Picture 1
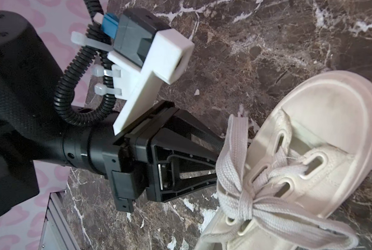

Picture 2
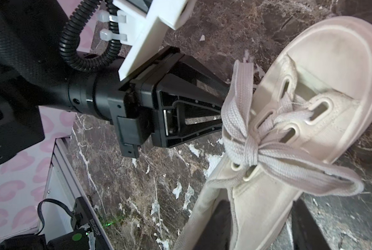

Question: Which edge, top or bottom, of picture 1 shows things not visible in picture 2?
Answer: top

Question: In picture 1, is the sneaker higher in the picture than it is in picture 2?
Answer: no

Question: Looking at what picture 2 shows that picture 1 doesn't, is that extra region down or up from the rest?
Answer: down

